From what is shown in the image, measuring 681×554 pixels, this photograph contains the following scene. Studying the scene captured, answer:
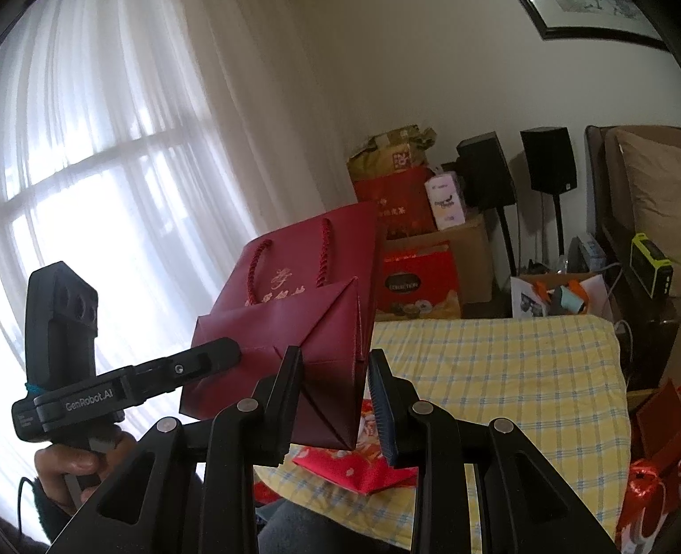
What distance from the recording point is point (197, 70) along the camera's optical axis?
0.438 meters

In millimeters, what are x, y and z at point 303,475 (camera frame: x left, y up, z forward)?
(51, -281, 310)

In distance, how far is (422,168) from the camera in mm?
778

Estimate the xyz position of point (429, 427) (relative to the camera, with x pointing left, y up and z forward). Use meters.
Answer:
(-0.027, -0.046, 0.071)

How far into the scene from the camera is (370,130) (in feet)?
3.542

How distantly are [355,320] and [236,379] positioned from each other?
8.0 cm

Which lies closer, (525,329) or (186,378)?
(186,378)

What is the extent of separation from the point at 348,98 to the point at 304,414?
1.188 m

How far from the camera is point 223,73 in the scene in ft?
1.612

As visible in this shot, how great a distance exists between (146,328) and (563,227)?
1468 millimetres

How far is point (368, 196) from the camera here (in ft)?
2.836

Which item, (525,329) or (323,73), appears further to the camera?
(323,73)

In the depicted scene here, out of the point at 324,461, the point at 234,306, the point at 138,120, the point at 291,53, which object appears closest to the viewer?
the point at 234,306

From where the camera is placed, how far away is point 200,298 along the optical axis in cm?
57.6

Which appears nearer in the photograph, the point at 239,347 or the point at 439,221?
the point at 239,347

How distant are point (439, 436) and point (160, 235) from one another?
619 millimetres

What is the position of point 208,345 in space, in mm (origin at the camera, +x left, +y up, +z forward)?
(77, -40, 143)

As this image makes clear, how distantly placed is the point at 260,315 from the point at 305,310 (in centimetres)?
3.4

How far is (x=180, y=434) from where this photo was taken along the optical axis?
6.3cm

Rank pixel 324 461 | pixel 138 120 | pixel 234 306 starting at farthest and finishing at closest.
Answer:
pixel 138 120 → pixel 324 461 → pixel 234 306

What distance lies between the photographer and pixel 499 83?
73.4 cm

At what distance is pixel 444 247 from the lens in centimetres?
74.1

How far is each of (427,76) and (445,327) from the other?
99.3 centimetres
